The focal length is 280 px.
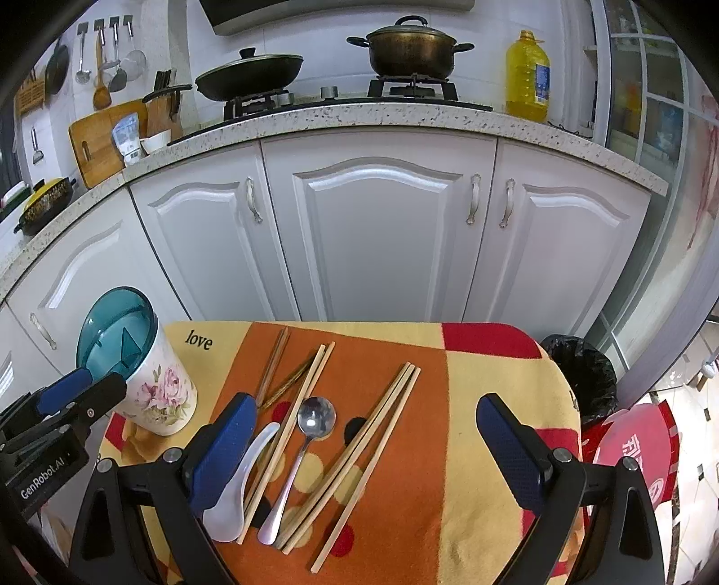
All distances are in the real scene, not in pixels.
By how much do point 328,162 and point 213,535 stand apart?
22.91 inches

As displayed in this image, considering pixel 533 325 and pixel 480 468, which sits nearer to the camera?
pixel 480 468

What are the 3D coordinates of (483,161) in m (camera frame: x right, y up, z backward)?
(0.223, 0.288, -0.413)

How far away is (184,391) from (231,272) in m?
0.506

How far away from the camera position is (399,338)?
1.119ft

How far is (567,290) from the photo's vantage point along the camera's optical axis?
57.9cm

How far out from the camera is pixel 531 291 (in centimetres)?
60.3

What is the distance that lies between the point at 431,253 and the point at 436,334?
0.294 metres

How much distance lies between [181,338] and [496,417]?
1.393 ft

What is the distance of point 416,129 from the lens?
15.43 inches

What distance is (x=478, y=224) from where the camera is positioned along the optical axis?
0.508 metres

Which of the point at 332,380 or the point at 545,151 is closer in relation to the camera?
the point at 332,380

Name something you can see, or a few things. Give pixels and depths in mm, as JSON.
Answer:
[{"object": "metal spoon", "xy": [305, 445], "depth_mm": 250}, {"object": "black bin", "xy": [579, 377], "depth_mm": 586}, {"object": "white ceramic spoon", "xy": [234, 491], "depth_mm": 208}]

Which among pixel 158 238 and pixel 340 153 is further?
pixel 158 238

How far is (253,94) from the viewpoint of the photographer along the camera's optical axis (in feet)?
1.754

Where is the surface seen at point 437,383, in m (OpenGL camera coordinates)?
(0.083, -0.071, -0.292)

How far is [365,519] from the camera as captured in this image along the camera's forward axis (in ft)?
0.648

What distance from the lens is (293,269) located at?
66.2 centimetres
